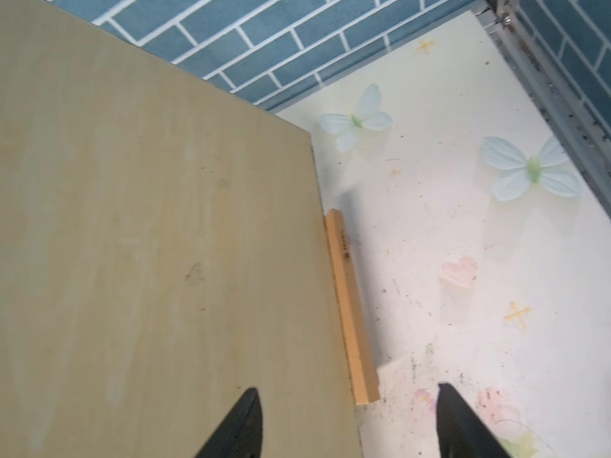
Prompt: What is the true 3D distance from the wooden strip at pixel (347, 279) to the point at (465, 360) in inches? A rough figure will do. Don't use digits.
Response: Six inches.

Prompt: Distance between the point at (400, 312) and the point at (352, 254) please
(in inches) A rough figure will do. Don't use digits.
Response: Four inches.

Prompt: Seen from the camera, which is farther off, the wooden strip at pixel (347, 279) or the point at (352, 254)?
Response: The point at (352, 254).

Prompt: Estimate how far from the lens the point at (42, 153) is. (in inches) A rough figure will do. Don't use digits.
Response: Nine inches.

Prompt: i need the depth for the point at (414, 213)
(in inches) A rough figure will do. Don't use digits.
Response: Fifteen inches.

